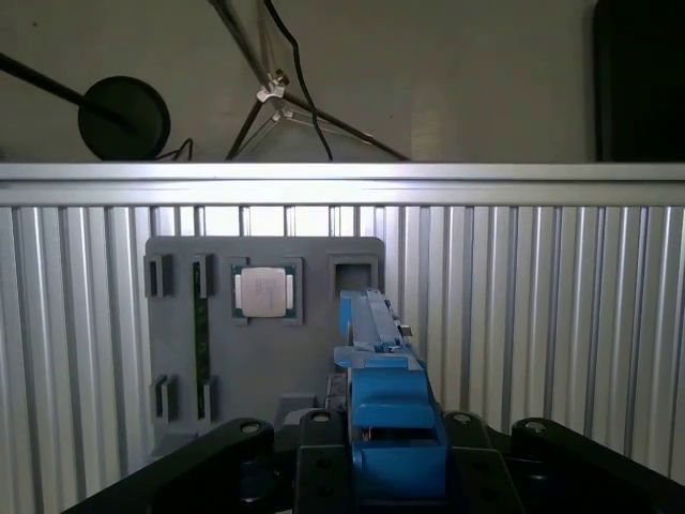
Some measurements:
In this picture, how far from the camera is the surface at <66, 156>? -> 1.193 m.
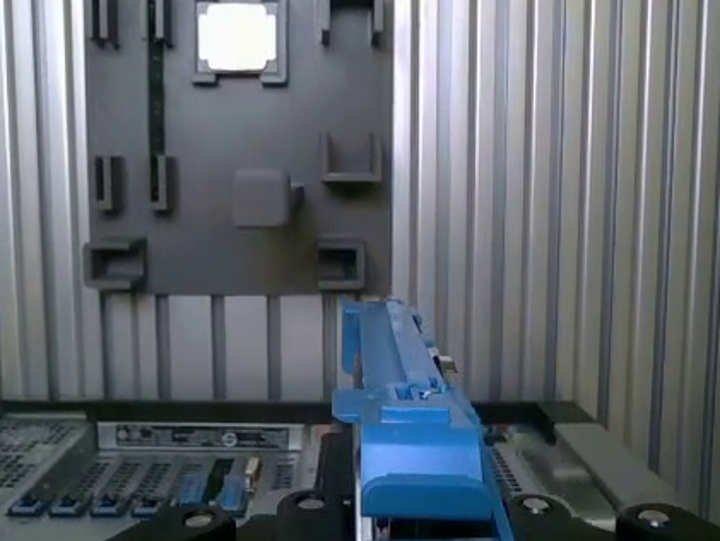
In this picture, how far from the camera is the surface at <330, 495>? -> 0.117 m.
